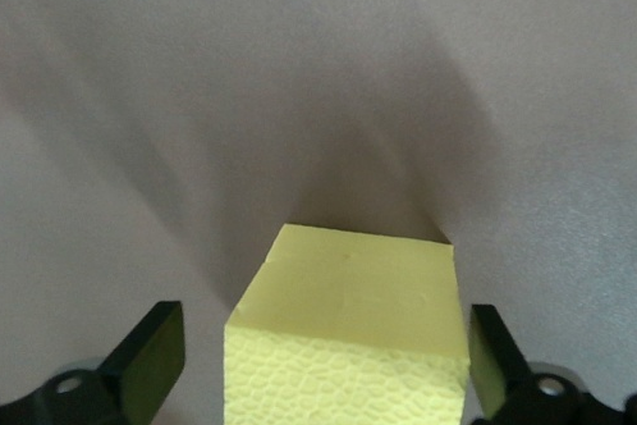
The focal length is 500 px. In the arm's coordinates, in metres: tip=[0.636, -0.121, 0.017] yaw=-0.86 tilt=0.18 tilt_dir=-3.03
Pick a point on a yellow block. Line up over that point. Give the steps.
Yellow block: at (349, 343)
Spot straight below the gripper: (325, 332)
Error right in the image ≈ 0.013 m
Error up in the image ≈ 0.024 m (measured parallel to the ground, though from here the point appears below the landing spot)
Image right, in the arm's axes = (cos(yaw), sin(yaw)) = (cos(-0.86), sin(-0.86)) = (0.652, -0.758)
Image up, in the arm's axes = (-sin(yaw), cos(yaw)) = (0.758, 0.652)
Move = error right * image right + error up * image up = 0.013 * (0.652, -0.758) + 0.024 * (0.758, 0.652) = (0.027, 0.006) m
Target = tip + move = (0.636, -0.121) + (0.027, 0.006) = (0.663, -0.115) m
Distance to move = sqrt(0.027^2 + 0.006^2) = 0.028 m
Lined up before the move (within 0.02 m)? 0.028 >= 0.02, so no
